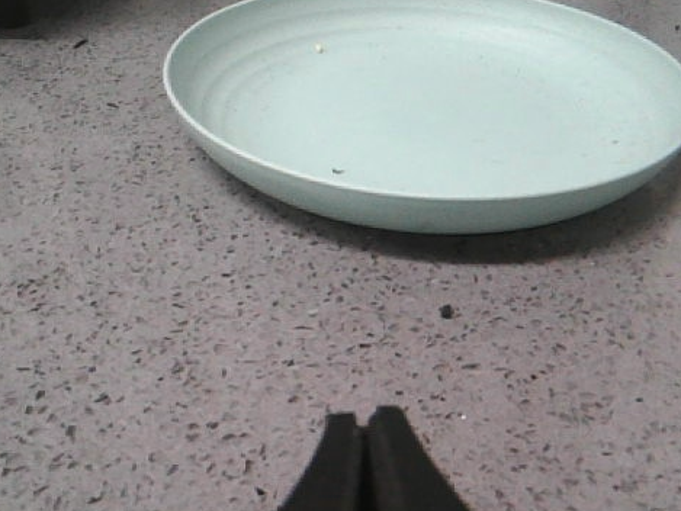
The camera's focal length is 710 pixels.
The distance between the lens and the pale green plate near (437, 99) is 12.2in.
The distance of the pale green plate near (437, 99) from the spot at pixel (498, 466) is about 7.4in.
The spot at pixel (96, 401) is at a depth of 6.9in.
From the lens, the spot at pixel (498, 466) is about 6.4in away.
Measured from the camera, the spot at pixel (57, 365) is 7.3in away.
Relative to the camera, the spot at pixel (439, 418) sits at a depth of 6.8in.
The distance between the camera and the spot at pixel (587, 450) comes out to 6.5in.
The distance between the camera and the spot at pixel (105, 462) comes out to 6.4in.
